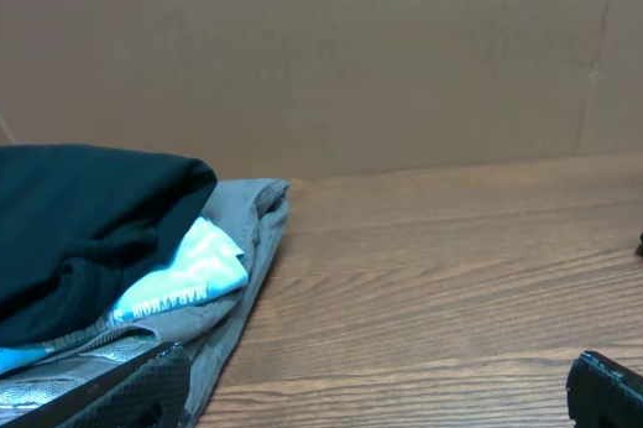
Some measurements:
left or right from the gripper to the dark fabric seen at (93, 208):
Left
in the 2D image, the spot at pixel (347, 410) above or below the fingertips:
Below
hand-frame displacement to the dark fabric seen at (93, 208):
Left 20.6 cm, down 4.2 cm, forward 18.7 cm
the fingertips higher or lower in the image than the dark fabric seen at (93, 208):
Lower
